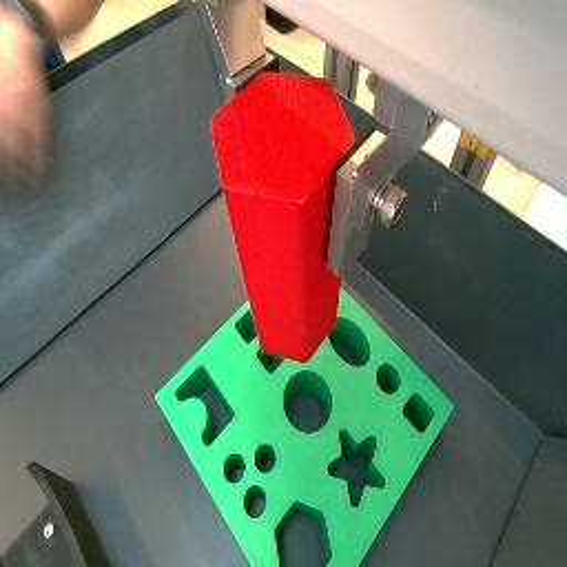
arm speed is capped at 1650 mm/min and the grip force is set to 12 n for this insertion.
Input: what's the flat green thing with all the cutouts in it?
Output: a shape-sorting board
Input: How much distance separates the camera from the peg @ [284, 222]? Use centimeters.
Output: 11.3 centimeters
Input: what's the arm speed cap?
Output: 1650 mm/min
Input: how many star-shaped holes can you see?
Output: there's one star-shaped hole.
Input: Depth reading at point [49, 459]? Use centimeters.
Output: 39.4 centimeters
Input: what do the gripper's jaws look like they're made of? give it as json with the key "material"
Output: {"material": "metal"}
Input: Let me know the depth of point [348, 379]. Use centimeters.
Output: 37.7 centimeters
